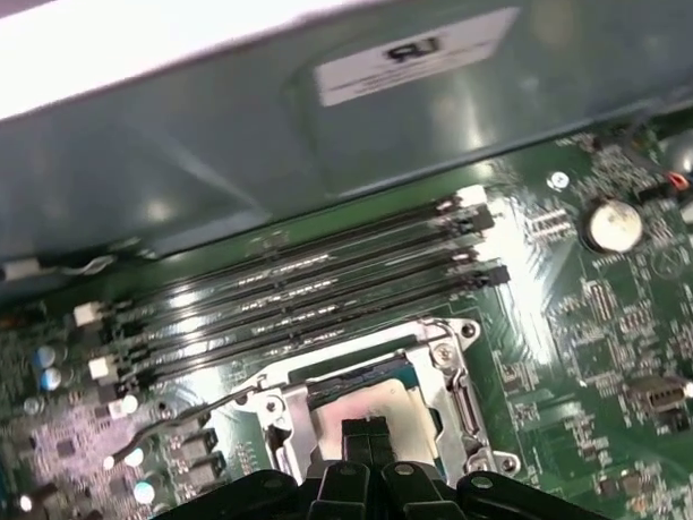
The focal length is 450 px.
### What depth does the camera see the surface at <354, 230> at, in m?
Roughly 0.178 metres.

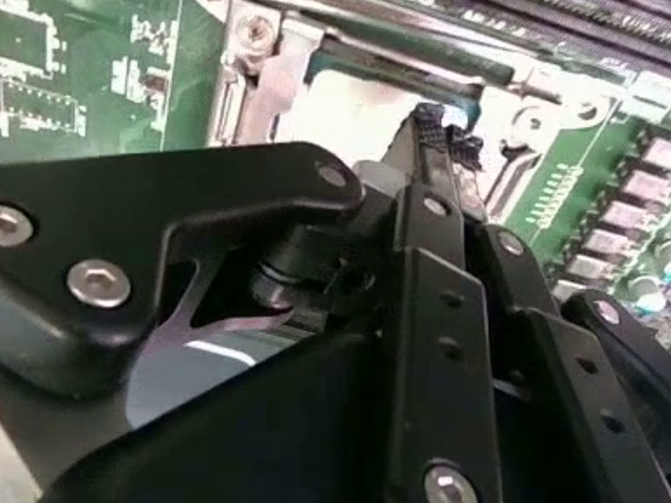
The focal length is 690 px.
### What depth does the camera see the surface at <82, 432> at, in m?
Roughly 0.072 metres.

